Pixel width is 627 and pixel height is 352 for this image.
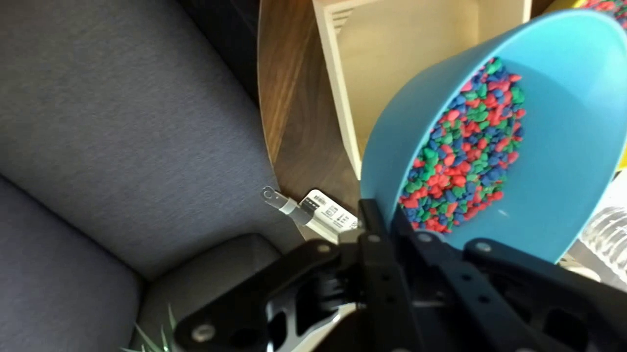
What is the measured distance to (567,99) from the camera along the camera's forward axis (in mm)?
201

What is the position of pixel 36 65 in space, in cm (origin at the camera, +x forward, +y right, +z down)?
(103.2, -80.0, -32.4)

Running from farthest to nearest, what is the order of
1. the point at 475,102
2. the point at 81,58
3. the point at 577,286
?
the point at 81,58 → the point at 475,102 → the point at 577,286

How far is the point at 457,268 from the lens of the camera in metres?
0.103

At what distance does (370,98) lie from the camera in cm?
31.3

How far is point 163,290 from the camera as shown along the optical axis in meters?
1.476

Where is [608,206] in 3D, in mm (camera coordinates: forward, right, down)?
(405, 330, 31)

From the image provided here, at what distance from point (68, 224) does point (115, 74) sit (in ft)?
2.078

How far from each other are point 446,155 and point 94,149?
1.258 meters

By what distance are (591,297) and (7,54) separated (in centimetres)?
136.3

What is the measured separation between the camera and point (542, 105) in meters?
0.211

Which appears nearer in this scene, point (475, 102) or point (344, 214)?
point (475, 102)

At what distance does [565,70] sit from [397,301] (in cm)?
17.2

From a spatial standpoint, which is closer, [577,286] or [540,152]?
[577,286]

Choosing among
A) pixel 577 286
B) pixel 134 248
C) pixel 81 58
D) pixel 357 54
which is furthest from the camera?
pixel 134 248

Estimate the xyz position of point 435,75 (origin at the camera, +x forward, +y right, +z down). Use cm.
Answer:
(15.2, 5.1, -4.4)

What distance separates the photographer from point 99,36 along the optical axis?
1.010 meters

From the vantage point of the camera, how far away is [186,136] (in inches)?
47.12

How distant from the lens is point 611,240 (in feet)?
1.278

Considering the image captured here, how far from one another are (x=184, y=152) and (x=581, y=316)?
4.095 feet

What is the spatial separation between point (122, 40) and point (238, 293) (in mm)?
1145

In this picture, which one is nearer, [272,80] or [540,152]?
[540,152]

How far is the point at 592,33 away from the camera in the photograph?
0.517 ft
